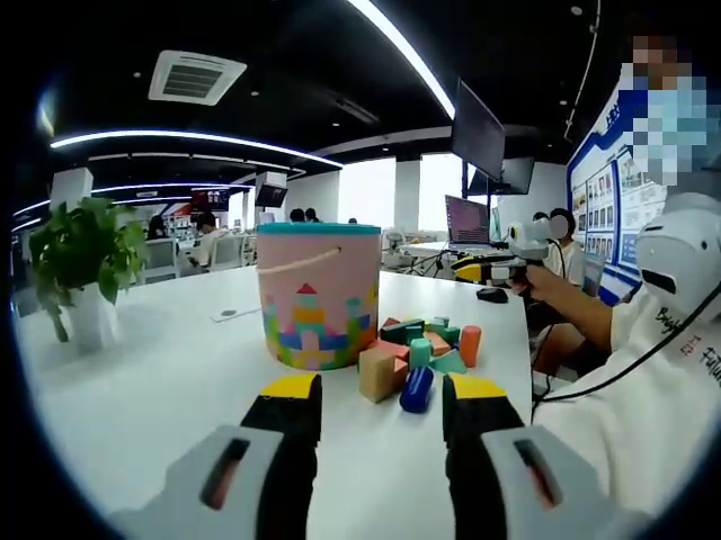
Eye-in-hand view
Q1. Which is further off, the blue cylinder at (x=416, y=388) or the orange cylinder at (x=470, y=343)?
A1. The orange cylinder is further away.

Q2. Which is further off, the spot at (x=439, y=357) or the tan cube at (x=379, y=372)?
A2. The spot at (x=439, y=357) is further away.

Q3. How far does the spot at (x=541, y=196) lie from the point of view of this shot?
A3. Depth: 354 centimeters.

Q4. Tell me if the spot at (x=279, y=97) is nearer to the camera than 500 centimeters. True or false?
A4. True.

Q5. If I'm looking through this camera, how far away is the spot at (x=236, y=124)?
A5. The depth is 295 centimeters.

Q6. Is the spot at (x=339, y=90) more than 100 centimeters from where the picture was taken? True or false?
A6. True.

